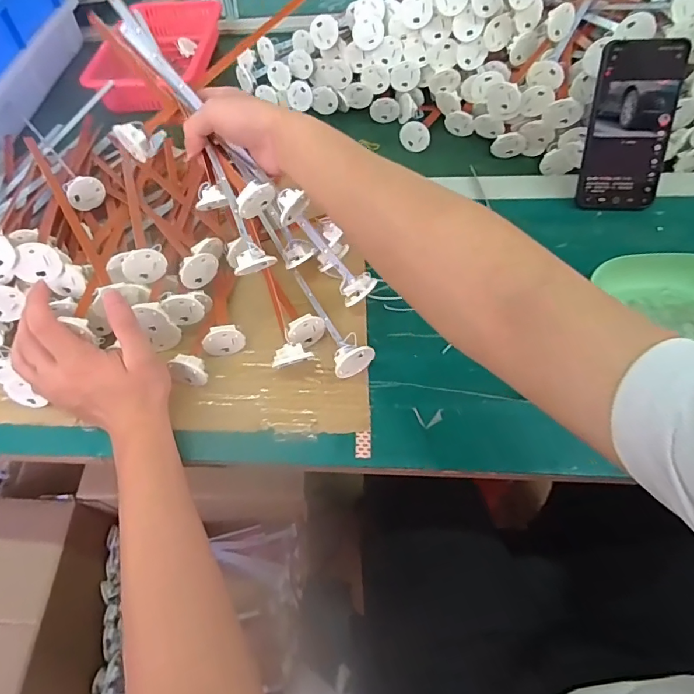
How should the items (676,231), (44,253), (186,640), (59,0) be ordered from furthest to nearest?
(59,0)
(676,231)
(44,253)
(186,640)

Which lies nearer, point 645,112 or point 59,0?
point 645,112

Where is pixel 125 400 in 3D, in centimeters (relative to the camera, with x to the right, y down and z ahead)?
(-17.7, 4.1, 35.2)

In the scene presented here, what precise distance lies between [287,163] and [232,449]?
250mm

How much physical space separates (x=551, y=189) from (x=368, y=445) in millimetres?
360

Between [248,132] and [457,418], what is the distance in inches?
11.81

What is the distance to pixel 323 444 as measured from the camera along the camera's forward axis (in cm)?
39.9

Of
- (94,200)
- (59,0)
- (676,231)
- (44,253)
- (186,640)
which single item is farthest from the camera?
(59,0)

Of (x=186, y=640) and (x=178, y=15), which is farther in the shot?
(x=178, y=15)

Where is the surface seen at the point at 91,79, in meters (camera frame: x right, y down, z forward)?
(-0.363, -0.379, 0.567)

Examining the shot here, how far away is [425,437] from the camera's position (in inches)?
16.06

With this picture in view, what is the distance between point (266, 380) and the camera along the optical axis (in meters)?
0.426

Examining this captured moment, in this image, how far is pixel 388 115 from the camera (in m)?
0.591

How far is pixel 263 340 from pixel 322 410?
0.100 meters

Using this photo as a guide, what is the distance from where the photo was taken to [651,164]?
49.4cm

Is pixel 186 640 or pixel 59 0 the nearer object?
pixel 186 640

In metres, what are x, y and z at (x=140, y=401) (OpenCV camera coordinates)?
(-0.167, 0.042, 0.358)

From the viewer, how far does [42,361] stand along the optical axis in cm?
33.8

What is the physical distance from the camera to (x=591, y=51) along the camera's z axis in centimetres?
46.6

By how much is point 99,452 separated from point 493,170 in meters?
0.558

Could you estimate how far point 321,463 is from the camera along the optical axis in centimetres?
39.5

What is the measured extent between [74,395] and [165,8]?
2.377 ft

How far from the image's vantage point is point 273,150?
36.9 cm
